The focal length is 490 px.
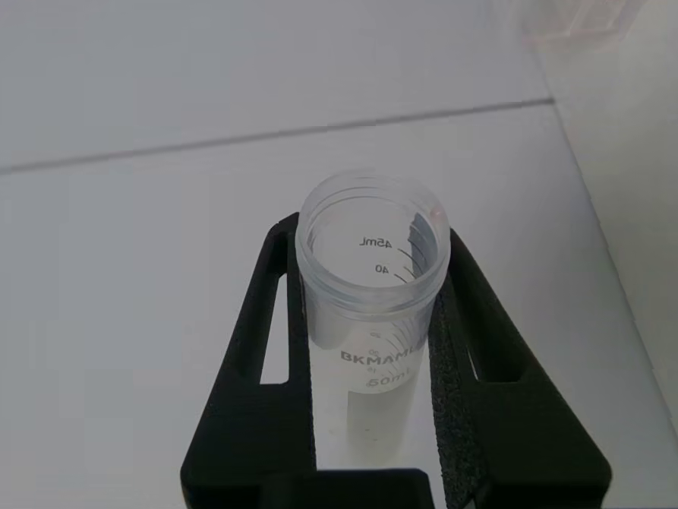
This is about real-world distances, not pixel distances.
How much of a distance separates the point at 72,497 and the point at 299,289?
0.28m

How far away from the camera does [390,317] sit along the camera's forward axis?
4.02 inches

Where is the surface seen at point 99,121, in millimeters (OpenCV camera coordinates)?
(-194, -108, 388)

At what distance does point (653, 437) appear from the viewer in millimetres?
302

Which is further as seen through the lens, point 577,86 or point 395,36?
point 395,36

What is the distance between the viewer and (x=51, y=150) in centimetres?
38.0

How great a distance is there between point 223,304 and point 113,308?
0.08 meters

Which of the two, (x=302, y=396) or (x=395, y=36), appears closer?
(x=302, y=396)

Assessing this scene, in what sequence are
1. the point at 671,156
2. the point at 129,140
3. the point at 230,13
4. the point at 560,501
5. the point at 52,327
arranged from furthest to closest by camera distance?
the point at 230,13 > the point at 129,140 > the point at 52,327 > the point at 671,156 > the point at 560,501

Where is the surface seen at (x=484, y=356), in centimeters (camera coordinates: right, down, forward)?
(2.7, 1.9, 9.2)

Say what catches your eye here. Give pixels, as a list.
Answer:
- emptied test tube (373, 276)

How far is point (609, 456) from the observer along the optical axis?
0.30 meters

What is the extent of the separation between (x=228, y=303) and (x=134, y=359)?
72 millimetres

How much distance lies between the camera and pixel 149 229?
35.7 cm

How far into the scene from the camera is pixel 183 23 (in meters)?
0.42

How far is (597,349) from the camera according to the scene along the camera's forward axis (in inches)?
12.69

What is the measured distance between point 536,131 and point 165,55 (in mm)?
312

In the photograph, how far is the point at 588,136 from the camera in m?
0.35
